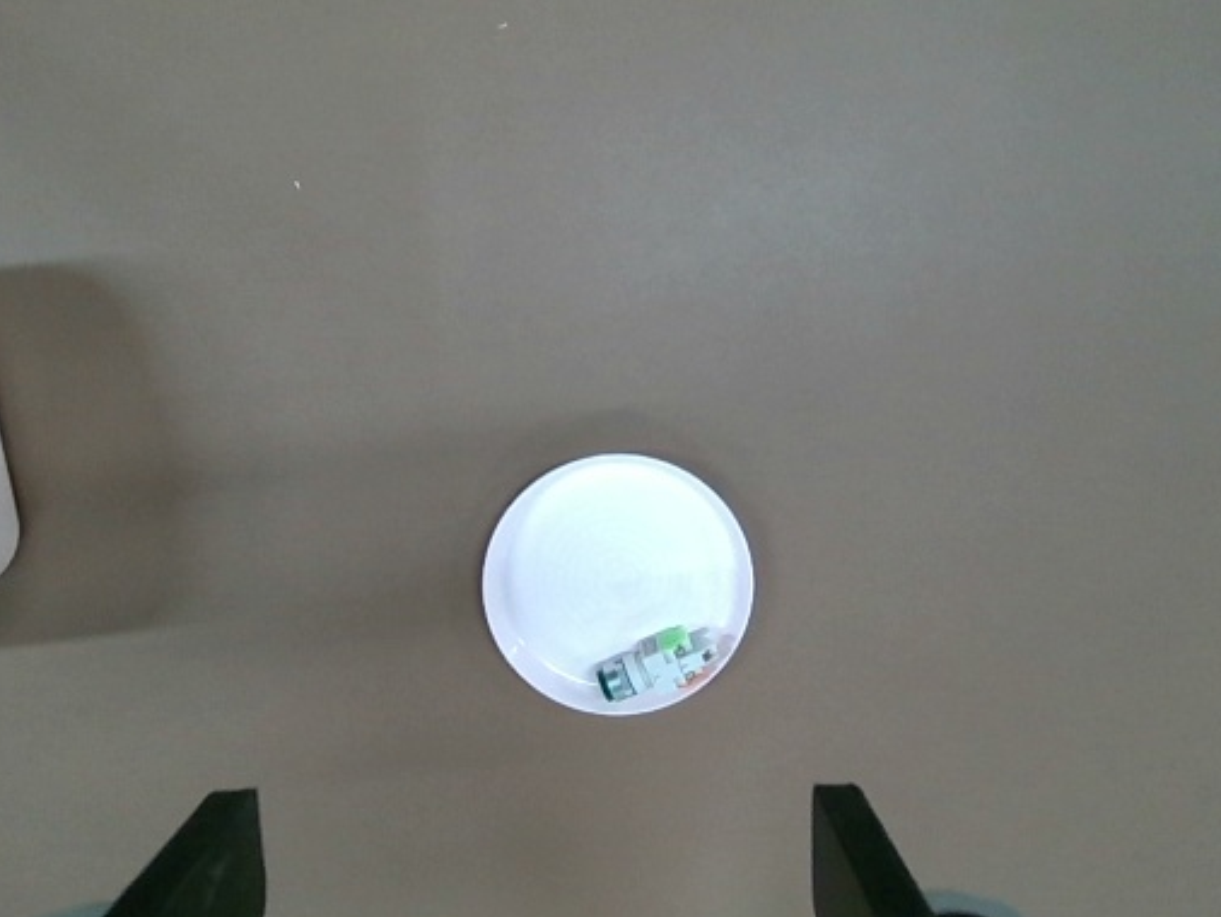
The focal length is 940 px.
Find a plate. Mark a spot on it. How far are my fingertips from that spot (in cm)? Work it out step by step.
Where the fingertips would meet: pixel (537, 805), depth ≈ 16.4 cm
Plate: pixel (618, 551), depth ≈ 64.3 cm
Ahead = object depth − fingertip depth = 64.3 − 16.4 = 47.9 cm
Right of the fingertips ≈ 2.4 cm
Down from the fingertips ≈ 0.0 cm
Total distance = √(ahead² + right² + down²) = √(47.9² + 2.4² + 0.0²) = 48.0 cm
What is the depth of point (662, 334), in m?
0.626
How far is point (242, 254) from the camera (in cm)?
61.6
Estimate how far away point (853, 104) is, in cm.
60.1
